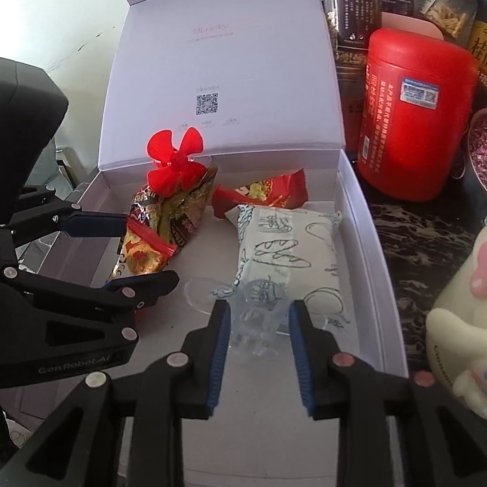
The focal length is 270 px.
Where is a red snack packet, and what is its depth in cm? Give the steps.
Pixel: (284, 191)
Edges: (212, 206), (306, 187)
Size in pixels = √((306 - 212)² + (206 - 187)²) = 96 px
Actual size ≈ 7.4 cm
Distance = focal length × actual size / size in pixels = 270 × 7.4 / 96 = 20.8 cm
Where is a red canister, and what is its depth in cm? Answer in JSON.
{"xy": [420, 82], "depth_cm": 15.2}
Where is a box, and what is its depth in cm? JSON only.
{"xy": [227, 20], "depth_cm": 20.6}
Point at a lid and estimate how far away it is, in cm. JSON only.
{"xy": [410, 50], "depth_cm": 14.3}
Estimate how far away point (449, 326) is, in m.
0.084
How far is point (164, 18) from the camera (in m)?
0.213
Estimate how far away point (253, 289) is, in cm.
13.8
